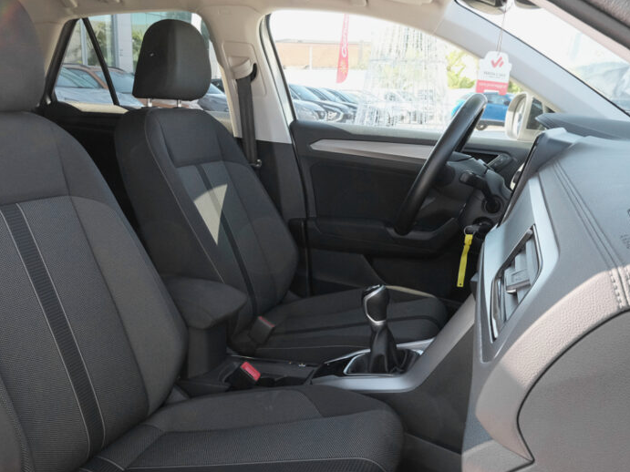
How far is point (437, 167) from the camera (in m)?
1.392
